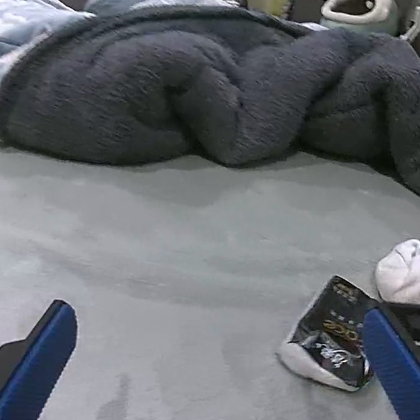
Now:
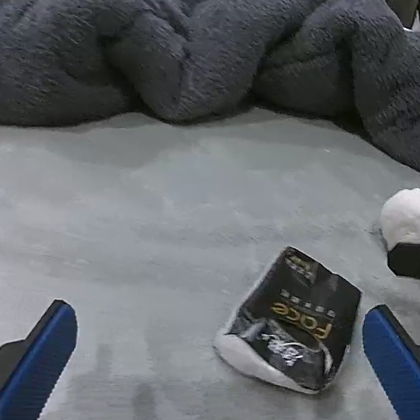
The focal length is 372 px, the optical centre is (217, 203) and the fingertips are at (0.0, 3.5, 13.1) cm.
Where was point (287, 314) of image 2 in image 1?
[335, 329]
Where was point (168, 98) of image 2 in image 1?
[225, 144]
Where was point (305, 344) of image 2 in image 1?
[349, 352]
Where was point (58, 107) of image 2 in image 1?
[126, 148]
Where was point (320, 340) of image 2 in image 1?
[360, 348]
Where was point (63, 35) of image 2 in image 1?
[134, 85]
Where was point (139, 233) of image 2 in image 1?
[209, 262]
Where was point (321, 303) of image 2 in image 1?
[361, 321]
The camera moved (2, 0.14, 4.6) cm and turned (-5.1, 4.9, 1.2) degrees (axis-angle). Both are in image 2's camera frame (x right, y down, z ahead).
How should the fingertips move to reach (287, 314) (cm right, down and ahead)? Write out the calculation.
Same point in image 1: (335, 329)
Lens distortion: too large to triangulate
Depth ~ 16.9 cm
Right of the camera ~ 3.3 cm
Down from the camera ~ 5.3 cm
Offset = (right, down, depth) - fingertips = (3.3, 5.3, 16.9) - (0.0, 3.5, 13.1) = (3.3, 1.8, 3.8) cm
Is that point where the fingertips would close? no
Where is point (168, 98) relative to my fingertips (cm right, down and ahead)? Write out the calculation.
Same point in image 1: (225, 144)
Lens distortion: too large to triangulate
Depth ~ 35.1 cm
Right of the camera ~ -4.9 cm
Down from the camera ~ -10.3 cm
Offset = (right, down, depth) - fingertips = (-4.9, -10.3, 35.1) - (0.0, 3.5, 13.1) = (-4.9, -13.8, 22.0) cm
Is that point where the fingertips would close? no
